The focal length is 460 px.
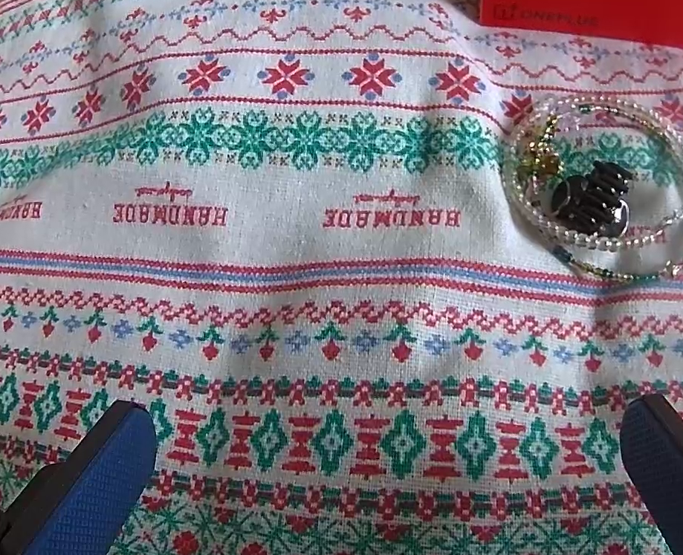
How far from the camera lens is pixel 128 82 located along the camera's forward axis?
7.69 inches

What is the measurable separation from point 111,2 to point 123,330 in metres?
0.154

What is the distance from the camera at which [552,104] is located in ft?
0.588

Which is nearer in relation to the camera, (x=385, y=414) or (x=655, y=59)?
(x=385, y=414)

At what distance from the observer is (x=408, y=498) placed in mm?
147

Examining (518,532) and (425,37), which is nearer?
(518,532)

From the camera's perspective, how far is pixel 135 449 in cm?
10.4

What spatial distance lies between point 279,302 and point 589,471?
10.7 cm

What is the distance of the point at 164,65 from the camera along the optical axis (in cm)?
19.2

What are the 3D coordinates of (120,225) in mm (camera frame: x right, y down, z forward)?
(-78, -17, 179)

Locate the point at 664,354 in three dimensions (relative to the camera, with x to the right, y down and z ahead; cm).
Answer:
(9.7, 2.5, 14.3)

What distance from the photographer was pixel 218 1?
0.652 feet

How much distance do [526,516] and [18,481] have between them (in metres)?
0.172

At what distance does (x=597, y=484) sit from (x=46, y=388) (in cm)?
18.4

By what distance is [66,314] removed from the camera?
17.7 centimetres

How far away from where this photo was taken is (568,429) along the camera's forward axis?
0.144 m

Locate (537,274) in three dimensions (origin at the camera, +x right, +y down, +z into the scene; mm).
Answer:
(60, 0, 158)

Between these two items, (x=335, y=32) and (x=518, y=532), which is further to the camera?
(x=335, y=32)

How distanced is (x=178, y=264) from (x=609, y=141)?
153mm

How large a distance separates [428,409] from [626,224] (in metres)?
0.088

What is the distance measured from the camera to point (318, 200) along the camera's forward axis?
17.2 centimetres
